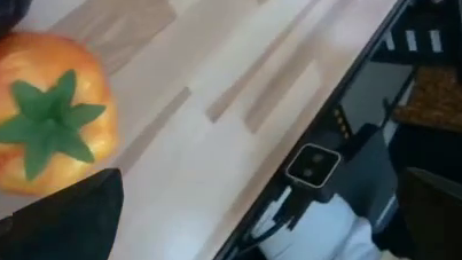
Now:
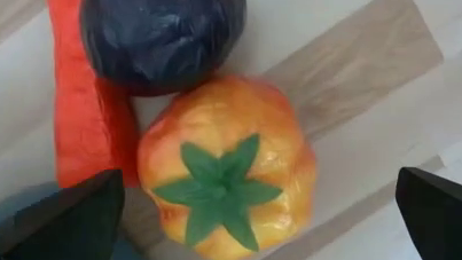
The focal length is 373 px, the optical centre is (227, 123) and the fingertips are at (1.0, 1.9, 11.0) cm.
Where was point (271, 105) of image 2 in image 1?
[74, 49]
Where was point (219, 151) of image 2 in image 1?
[44, 87]
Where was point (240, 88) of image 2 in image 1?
[42, 38]
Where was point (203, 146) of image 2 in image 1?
[29, 83]
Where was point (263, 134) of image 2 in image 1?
[76, 69]
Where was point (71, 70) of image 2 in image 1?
out of view
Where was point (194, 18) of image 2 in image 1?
out of view
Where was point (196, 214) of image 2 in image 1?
[32, 149]
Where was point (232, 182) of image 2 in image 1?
[59, 112]
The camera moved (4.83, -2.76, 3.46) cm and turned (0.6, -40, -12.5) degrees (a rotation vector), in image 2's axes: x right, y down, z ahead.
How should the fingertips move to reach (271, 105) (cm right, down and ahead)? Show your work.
Same point in image 1: (74, 49)
Lens distortion: small
Without the rotation = (74, 49) rotated by (-0.6, 40, 12.5) degrees = (363, 53)
Disparity in x = 363 − 271 = 92 px
Pixels from centre = 363 − 227 = 136 px
Depth = (focal length × move right − pixels from centre × move ahead) / disparity = (373 × 4.83 − 136 × 3.46) / 92 = (1801.59 − 470.56) / 92 = 1331.03 / 92 = 14.5 cm
Right of the camera = (x − centre x) × depth / focal length = (271 − 227) × 14.5 / 373 = 1.7 cm
Down from the camera = (y − centre y) × depth / focal length = (105 − 123) × 14.5 / 373 = -0.7 cm
Offset = (right, down, depth) − fingertips = (1.7, -0.7, 14.5) − (1.0, 1.9, 11.0) = (0.7, -2.6, 3.5) cm
Would closing now pinch that exact spot? no
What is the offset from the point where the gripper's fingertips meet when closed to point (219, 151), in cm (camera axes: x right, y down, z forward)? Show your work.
Same point in image 1: (44, 87)
Lens distortion: small
Without the rotation = (44, 87) rotated by (-0.6, 40, 12.5) degrees = (328, 86)
Disparity in x = 328 − 219 = 109 px
Pixels from centre = 328 − 227 = 101 px
Depth = (focal length × move right − pixels from centre × move ahead) / disparity = (373 × 4.83 − 101 × 3.46) / 109 = (1801.59 − 349.46) / 109 = 1452.13 / 109 = 13.3 cm
Right of the camera = (x − centre x) × depth / focal length = (219 − 227) × 13.3 / 373 = -0.3 cm
Down from the camera = (y − centre y) × depth / focal length = (151 − 123) × 13.3 / 373 = 1.0 cm
Offset = (right, down, depth) − fingertips = (-0.3, 1.0, 13.3) − (1.0, 1.9, 11.0) = (-1.3, -0.9, 2.3) cm
Would closing now pinch that exact spot? no
